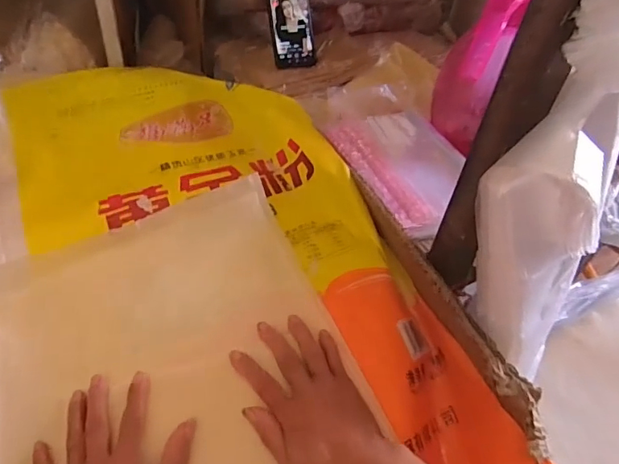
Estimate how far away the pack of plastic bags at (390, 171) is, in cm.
61.3
